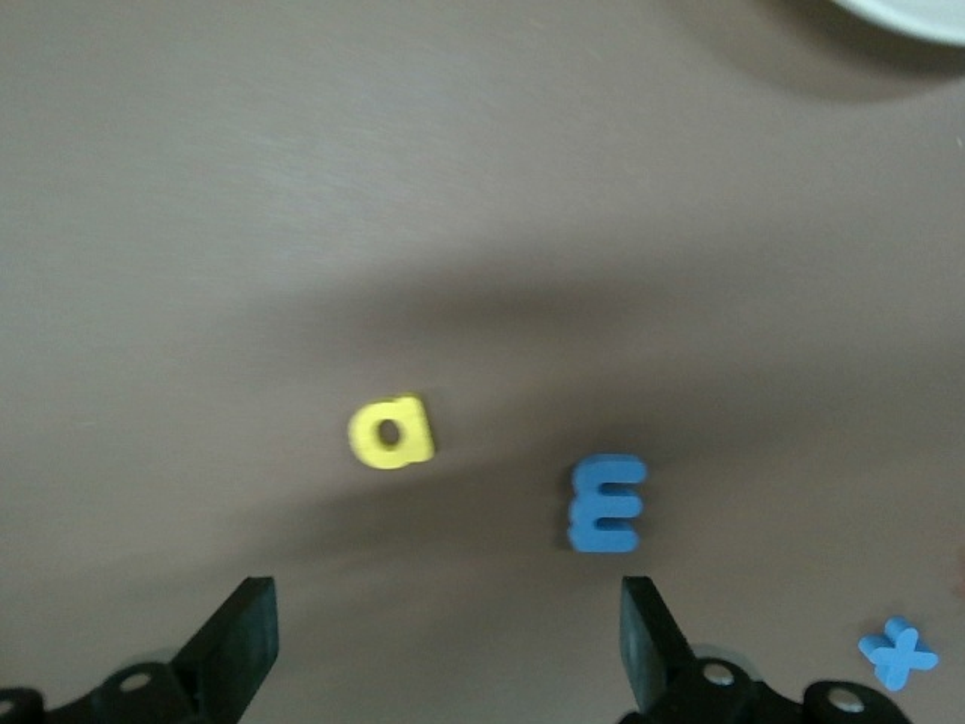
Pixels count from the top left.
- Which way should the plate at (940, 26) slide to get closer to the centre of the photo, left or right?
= left
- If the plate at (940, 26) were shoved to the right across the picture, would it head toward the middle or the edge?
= the edge
